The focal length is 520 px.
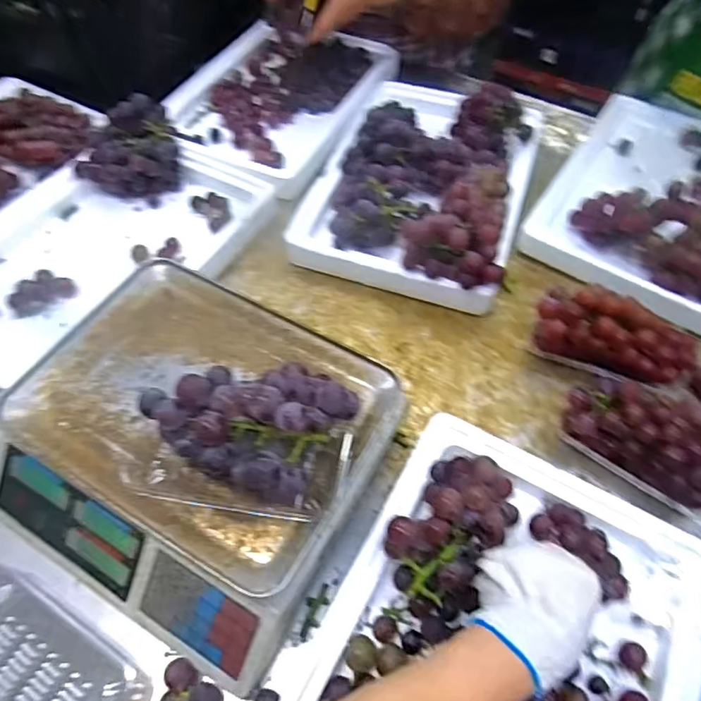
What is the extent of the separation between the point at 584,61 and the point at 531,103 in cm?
103.2

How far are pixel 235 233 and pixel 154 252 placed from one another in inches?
4.69

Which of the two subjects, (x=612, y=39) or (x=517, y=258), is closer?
(x=517, y=258)

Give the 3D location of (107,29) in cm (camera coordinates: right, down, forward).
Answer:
(-38.6, -50.9, 82.6)

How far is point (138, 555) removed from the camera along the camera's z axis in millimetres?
468

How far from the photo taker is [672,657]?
458 mm

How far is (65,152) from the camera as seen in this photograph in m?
0.843

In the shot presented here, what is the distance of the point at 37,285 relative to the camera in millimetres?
697

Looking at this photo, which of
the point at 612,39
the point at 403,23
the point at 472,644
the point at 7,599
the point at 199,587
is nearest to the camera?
the point at 472,644

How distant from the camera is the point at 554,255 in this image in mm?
752

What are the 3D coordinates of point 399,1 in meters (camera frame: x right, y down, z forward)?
(0.085, -0.606, 0.905)

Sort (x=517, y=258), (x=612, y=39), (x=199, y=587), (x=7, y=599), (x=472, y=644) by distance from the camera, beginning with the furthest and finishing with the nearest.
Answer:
(x=612, y=39), (x=517, y=258), (x=7, y=599), (x=199, y=587), (x=472, y=644)

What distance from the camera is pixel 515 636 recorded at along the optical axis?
0.365m

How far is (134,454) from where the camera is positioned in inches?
18.66

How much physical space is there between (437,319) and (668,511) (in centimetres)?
34.8

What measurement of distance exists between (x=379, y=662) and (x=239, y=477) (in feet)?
0.679

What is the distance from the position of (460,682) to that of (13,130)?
3.088 feet

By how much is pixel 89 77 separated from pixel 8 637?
88.1 cm

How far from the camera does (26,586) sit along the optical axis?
49.7 cm

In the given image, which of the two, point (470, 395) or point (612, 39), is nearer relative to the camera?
point (470, 395)

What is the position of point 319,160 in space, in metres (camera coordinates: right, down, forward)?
(-0.051, -0.311, 0.851)

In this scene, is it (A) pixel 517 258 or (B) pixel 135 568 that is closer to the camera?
(B) pixel 135 568

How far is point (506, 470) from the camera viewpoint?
0.565 m
